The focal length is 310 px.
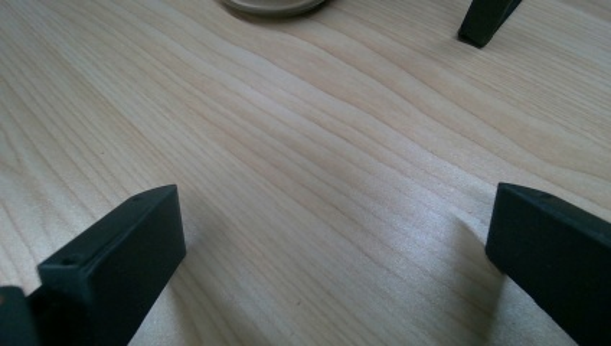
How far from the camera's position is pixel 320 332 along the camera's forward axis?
0.09m

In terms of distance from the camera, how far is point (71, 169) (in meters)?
0.11

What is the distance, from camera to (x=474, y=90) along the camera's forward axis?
0.13 m

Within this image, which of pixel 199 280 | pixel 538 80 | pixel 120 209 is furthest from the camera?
pixel 538 80

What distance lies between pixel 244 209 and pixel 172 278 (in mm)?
29

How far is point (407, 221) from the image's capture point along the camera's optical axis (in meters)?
0.10

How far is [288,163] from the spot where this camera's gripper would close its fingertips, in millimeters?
17

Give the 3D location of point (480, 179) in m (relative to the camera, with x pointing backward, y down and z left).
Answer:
(-0.109, 0.002, -0.061)

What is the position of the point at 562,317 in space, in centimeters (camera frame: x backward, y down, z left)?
(-6.4, 3.0, -5.3)

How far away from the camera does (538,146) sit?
115mm

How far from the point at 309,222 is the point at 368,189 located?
0.02 meters

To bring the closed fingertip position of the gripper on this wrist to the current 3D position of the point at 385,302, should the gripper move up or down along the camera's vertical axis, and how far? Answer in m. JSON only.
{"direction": "down", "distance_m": 0.031}

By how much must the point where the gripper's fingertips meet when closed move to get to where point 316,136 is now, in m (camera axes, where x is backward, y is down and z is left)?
(-0.004, -0.020, 0.005)

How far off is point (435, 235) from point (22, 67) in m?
0.17

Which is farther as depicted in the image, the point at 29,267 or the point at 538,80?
the point at 538,80

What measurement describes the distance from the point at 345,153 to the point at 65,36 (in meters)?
0.14

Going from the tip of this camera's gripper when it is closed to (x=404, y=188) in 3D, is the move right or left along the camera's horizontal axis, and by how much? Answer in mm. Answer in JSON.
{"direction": "right", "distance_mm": 25}

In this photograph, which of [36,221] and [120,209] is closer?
[120,209]

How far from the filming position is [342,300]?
90 millimetres

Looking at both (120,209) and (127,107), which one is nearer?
(120,209)

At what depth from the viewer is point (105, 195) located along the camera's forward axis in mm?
104

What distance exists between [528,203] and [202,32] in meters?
0.14

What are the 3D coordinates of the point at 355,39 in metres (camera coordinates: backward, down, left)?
(-0.141, -0.060, -0.023)

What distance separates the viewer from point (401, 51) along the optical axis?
0.14 m

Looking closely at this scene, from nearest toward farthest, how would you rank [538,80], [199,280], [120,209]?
[120,209]
[199,280]
[538,80]

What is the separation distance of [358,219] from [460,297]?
3.7 centimetres

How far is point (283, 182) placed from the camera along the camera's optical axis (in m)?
0.11
